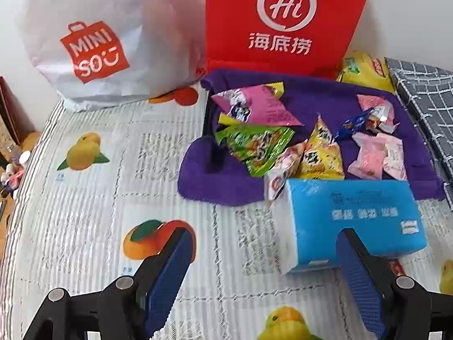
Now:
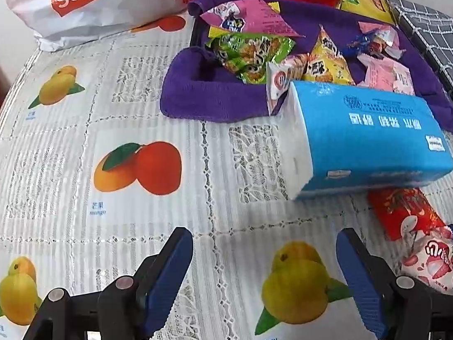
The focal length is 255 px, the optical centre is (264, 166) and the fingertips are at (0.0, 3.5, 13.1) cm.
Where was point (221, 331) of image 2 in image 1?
out of view
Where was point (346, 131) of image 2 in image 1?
[328, 227]
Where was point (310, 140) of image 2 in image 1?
[297, 236]
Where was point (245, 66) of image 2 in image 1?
[250, 157]
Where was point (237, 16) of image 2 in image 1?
[244, 105]
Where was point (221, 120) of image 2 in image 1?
[229, 204]
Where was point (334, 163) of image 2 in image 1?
[315, 254]
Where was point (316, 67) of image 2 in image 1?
[311, 157]
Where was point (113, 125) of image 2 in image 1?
[138, 201]
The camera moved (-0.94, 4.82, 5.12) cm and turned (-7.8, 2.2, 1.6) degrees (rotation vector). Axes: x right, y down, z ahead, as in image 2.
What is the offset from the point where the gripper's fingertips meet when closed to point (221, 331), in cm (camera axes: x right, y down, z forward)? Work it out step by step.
Same point in image 1: out of view, so can't triangulate
Depth ≈ 14.8 cm
Right of the camera ≈ -3.0 cm
Down from the camera ≈ 11.4 cm
From the fingertips = (right, down, depth) - fingertips = (-3.0, 11.4, 14.8) - (0.0, 3.5, 13.1) = (-3.0, 7.9, 1.7) cm
Is that point where the fingertips would close? no
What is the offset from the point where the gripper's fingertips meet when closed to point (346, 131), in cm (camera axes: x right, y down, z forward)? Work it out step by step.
Same point in image 1: (328, 227)
Lens distortion: too large to triangulate
Depth ≈ 17.8 cm
Right of the camera ≈ 6.0 cm
Down from the camera ≈ -2.5 cm
From the fingertips = (right, down, depth) - fingertips = (6.0, -2.5, 17.8) - (0.0, 3.5, 13.1) = (6.0, -6.0, 4.7) cm
Is that point where the fingertips would close? no
